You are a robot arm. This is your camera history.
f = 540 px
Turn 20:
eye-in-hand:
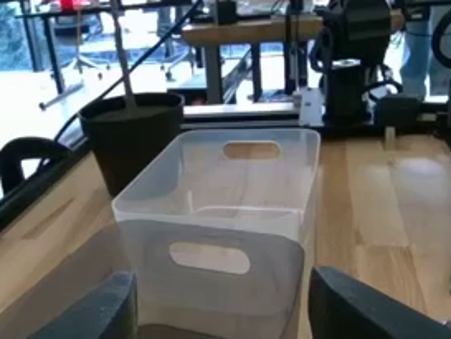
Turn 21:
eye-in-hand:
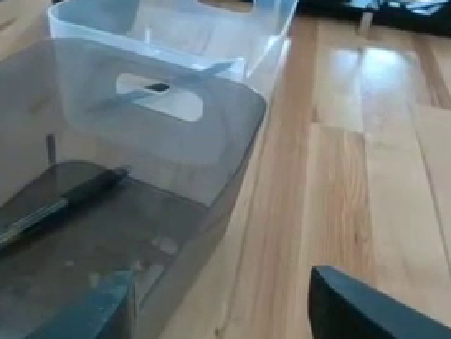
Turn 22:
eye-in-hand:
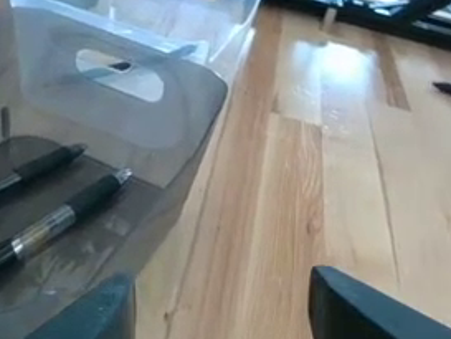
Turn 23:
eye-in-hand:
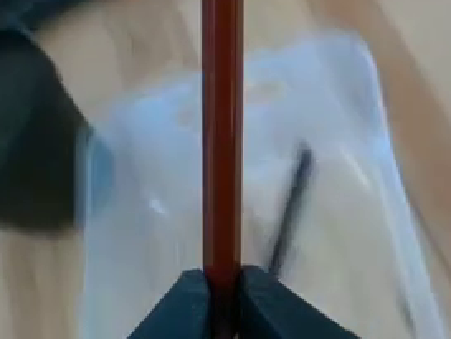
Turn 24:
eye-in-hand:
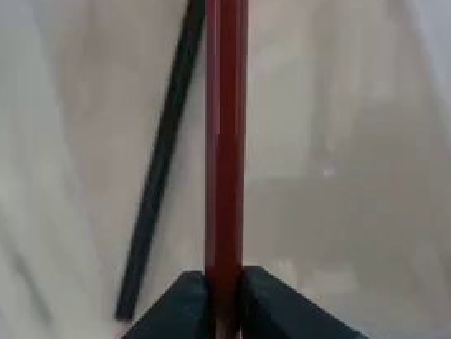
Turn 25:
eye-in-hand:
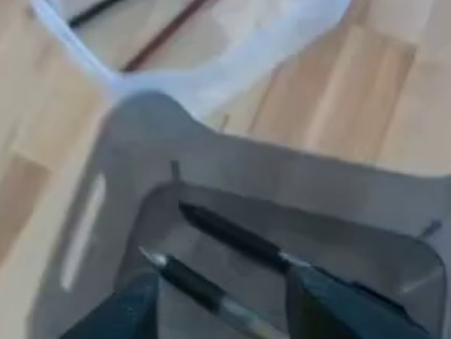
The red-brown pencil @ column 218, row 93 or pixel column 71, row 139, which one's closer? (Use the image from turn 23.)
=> the red-brown pencil @ column 218, row 93
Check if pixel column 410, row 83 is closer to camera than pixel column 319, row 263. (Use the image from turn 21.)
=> no
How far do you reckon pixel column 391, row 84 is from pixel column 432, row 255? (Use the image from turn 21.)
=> 25.6 cm
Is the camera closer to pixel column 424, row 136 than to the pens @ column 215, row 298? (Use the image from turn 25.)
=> no
